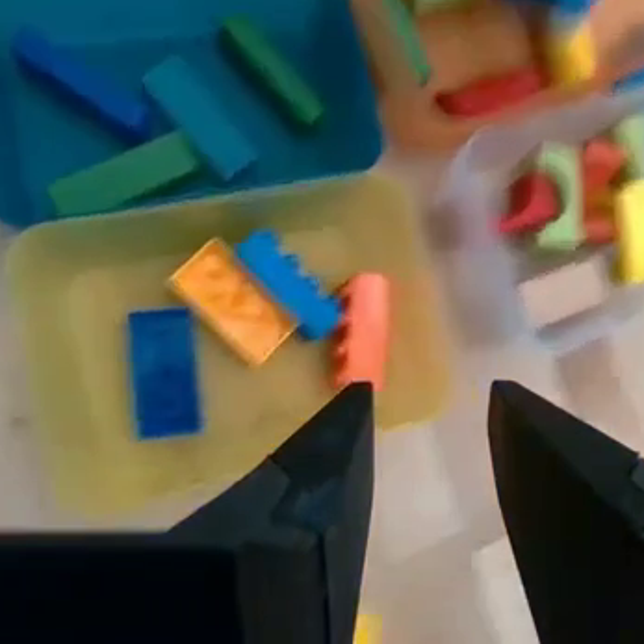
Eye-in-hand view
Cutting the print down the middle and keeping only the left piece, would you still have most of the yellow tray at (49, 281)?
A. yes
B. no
A
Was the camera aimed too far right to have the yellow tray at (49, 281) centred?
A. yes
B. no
A
